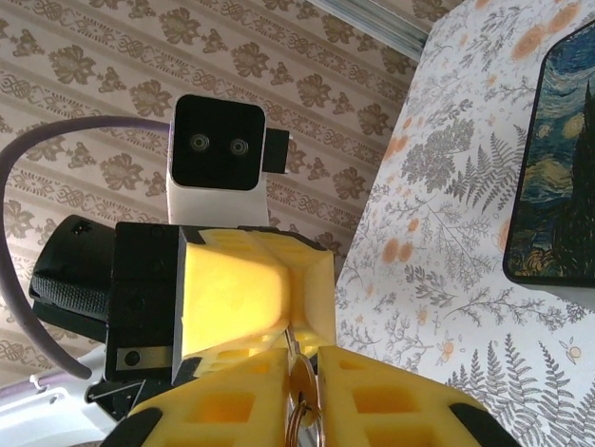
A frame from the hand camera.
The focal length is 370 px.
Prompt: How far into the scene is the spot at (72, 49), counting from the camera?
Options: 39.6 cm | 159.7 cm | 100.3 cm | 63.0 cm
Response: 63.0 cm

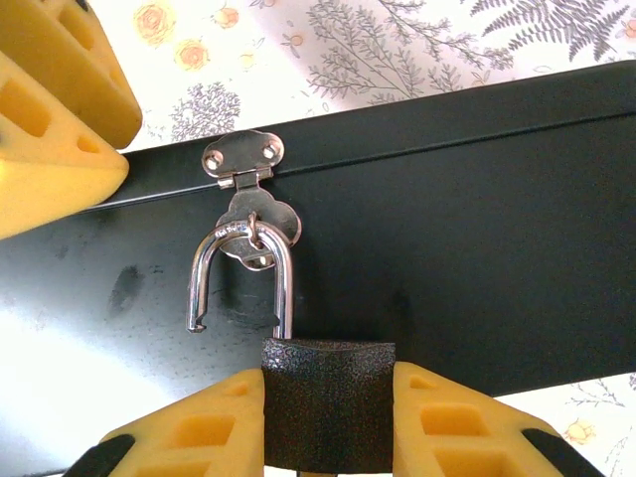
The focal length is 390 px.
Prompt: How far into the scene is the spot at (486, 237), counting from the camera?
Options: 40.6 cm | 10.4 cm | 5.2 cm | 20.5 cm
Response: 10.4 cm

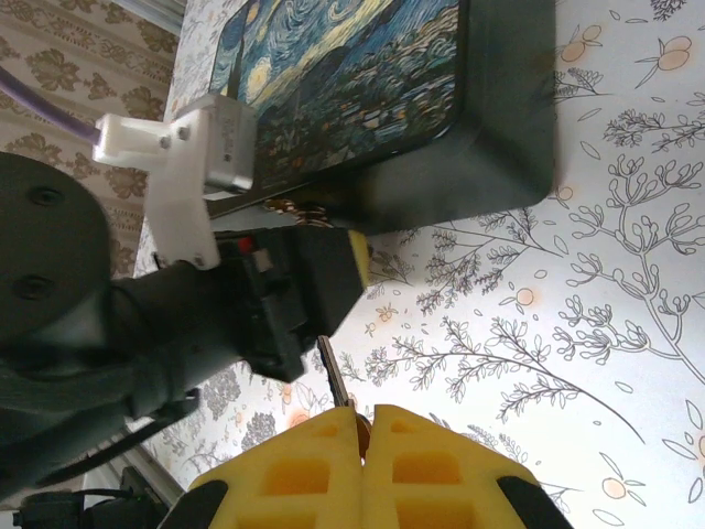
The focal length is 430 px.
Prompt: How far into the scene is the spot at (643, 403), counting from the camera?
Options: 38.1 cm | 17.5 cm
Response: 17.5 cm

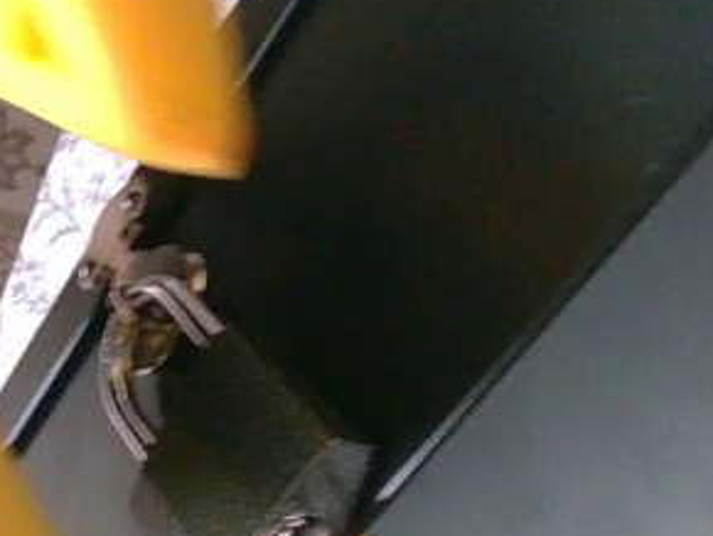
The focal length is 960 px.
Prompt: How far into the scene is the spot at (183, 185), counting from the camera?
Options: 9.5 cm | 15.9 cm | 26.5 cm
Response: 15.9 cm

